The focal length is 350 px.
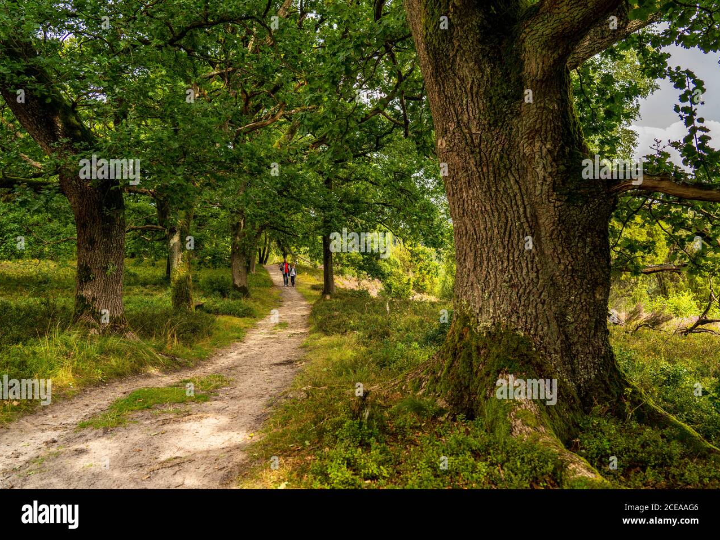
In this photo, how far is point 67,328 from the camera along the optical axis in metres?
8.21

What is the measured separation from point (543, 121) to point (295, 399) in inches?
215

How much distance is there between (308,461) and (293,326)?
1185 cm

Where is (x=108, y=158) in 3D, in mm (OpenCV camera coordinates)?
(-5421, -2397, 7617)

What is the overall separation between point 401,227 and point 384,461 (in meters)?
14.5

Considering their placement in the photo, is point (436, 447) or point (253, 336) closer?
point (436, 447)

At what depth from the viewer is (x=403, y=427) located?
13.9 ft

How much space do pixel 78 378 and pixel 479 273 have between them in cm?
760

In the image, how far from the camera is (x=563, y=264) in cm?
412

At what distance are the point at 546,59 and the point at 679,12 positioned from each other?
8.14 ft

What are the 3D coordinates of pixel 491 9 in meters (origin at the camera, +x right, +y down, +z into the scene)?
(1.59, -3.14, 4.26)

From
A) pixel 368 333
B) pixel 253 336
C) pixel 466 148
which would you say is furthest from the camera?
pixel 253 336

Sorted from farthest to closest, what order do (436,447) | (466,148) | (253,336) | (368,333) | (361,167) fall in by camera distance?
(361,167), (253,336), (368,333), (466,148), (436,447)

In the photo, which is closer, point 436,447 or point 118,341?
point 436,447

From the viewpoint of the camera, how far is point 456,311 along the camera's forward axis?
4.81m

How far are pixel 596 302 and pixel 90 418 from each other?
24.2 feet

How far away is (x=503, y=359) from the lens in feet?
13.7

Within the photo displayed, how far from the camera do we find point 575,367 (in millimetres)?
4191

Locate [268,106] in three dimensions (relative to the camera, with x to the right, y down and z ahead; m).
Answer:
(-3.43, -6.10, 13.21)

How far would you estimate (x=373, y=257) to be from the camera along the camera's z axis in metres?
18.9

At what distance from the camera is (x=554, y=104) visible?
410cm

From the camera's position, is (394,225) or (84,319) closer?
(84,319)

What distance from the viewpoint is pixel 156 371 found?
8.23m
